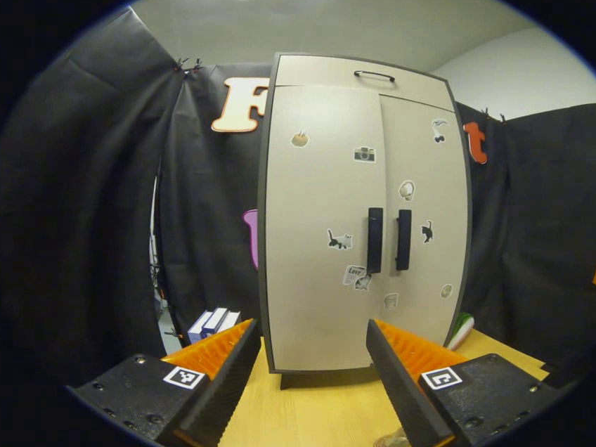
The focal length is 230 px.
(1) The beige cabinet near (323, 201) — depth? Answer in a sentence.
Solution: The camera sees the beige cabinet near (323, 201) at a depth of 0.428 meters.
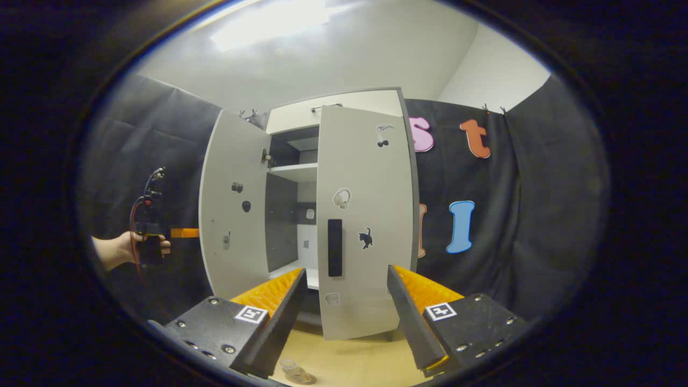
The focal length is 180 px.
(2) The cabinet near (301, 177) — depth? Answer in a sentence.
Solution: The camera sees the cabinet near (301, 177) at a depth of 0.704 meters.
